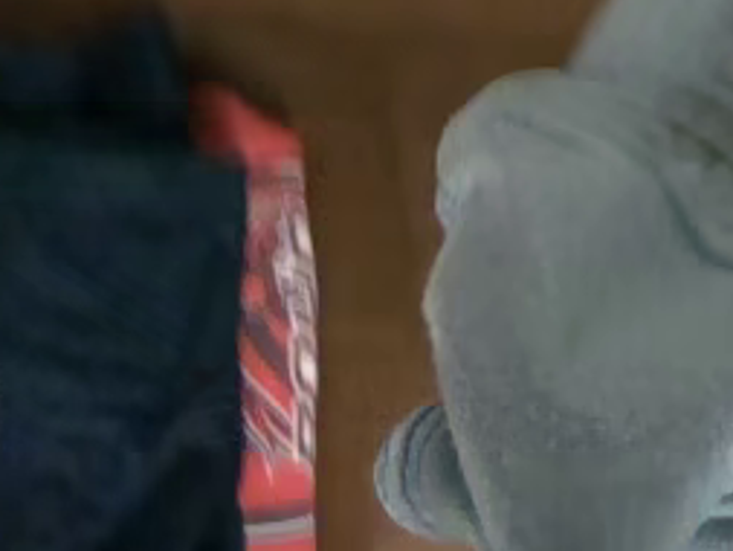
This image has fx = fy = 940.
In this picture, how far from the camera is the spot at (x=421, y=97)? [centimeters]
36.2cm.

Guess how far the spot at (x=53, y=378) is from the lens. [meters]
0.314m.

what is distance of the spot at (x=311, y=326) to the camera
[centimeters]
35.3cm.

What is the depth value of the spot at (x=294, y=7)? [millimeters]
376mm.

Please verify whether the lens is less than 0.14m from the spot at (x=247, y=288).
Nope.

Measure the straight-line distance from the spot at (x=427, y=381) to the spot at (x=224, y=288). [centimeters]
8.5cm.

